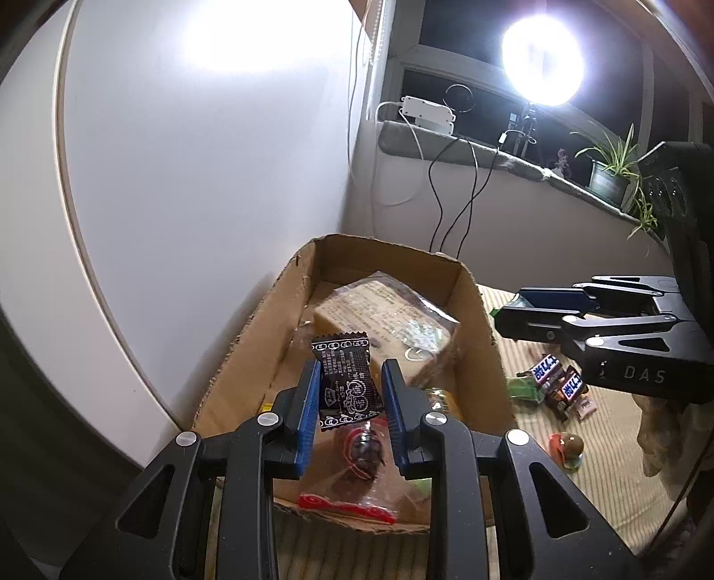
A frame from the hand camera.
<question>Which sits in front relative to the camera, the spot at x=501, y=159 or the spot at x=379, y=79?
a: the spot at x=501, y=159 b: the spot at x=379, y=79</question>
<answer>a: the spot at x=501, y=159</answer>
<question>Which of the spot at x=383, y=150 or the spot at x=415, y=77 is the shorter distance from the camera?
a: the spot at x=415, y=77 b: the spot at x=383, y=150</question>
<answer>b: the spot at x=383, y=150</answer>
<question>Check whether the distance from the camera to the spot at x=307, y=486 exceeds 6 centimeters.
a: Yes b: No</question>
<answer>a: Yes</answer>
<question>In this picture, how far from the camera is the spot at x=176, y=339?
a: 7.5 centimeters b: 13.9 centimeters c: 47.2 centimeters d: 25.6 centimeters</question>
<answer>b: 13.9 centimeters</answer>
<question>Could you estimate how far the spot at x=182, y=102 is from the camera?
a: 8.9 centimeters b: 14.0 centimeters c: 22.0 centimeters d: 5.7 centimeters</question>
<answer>a: 8.9 centimeters</answer>
